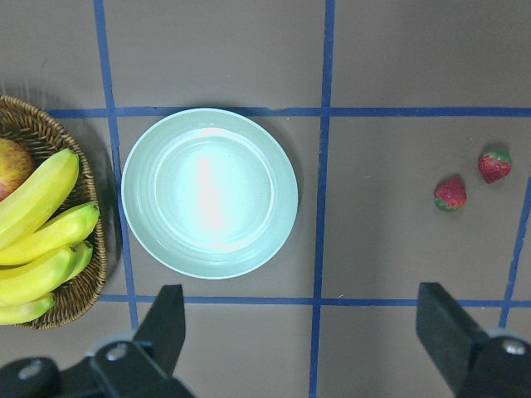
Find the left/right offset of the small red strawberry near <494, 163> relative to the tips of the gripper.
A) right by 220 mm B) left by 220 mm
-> A
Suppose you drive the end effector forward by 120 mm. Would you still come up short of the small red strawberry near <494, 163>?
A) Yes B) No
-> A
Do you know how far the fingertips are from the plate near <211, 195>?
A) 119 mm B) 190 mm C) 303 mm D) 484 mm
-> C
